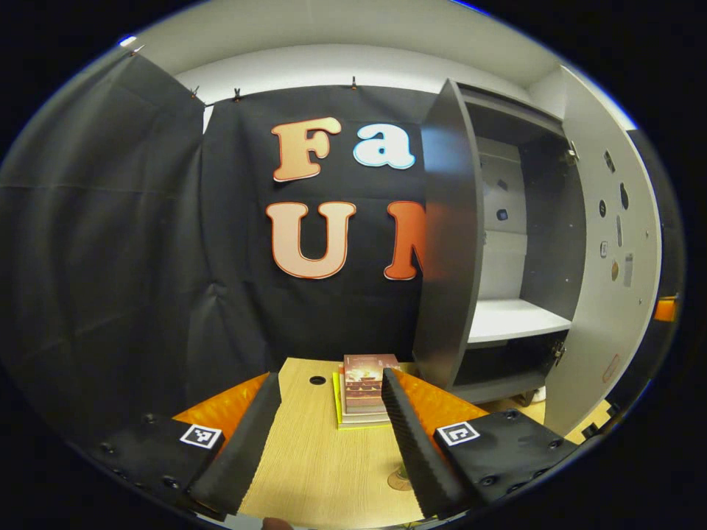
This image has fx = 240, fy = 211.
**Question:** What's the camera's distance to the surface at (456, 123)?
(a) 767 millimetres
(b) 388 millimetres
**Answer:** b

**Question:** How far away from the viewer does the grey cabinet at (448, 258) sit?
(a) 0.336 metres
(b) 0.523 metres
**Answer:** b

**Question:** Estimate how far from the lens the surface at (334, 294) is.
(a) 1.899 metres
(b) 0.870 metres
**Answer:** b

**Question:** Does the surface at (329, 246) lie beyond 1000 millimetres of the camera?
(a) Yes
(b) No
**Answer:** b

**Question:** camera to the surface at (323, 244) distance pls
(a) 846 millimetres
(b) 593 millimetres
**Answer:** a

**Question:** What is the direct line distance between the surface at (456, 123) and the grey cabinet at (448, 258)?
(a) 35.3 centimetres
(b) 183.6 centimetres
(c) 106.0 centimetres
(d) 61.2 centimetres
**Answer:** a

